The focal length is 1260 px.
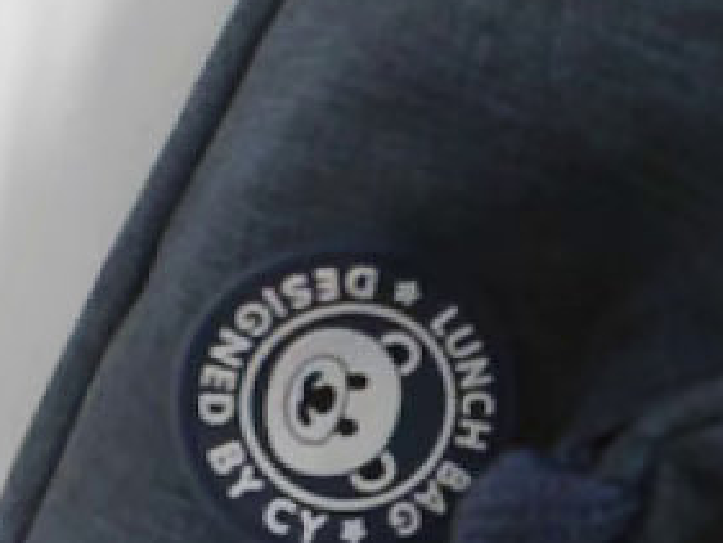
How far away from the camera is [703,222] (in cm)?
14.9

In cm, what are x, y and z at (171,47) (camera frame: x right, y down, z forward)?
(-3.2, -3.8, 22.1)

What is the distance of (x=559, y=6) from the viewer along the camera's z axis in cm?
15.6

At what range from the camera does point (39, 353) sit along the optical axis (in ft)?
0.70

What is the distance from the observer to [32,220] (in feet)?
0.70

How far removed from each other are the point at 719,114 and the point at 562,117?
1.9 centimetres

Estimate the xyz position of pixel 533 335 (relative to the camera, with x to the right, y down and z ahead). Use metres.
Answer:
(0.021, 0.008, 0.155)

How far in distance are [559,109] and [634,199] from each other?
0.01 m

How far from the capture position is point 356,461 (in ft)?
0.50

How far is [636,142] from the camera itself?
0.498 feet

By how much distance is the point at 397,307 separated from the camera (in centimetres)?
15.6

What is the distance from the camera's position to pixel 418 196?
0.527 feet

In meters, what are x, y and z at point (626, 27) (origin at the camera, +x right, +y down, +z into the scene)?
(0.032, -0.030, 0.152)

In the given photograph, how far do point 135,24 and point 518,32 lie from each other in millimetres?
85

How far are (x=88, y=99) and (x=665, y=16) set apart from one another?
0.10 metres

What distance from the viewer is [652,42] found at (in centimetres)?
15.1
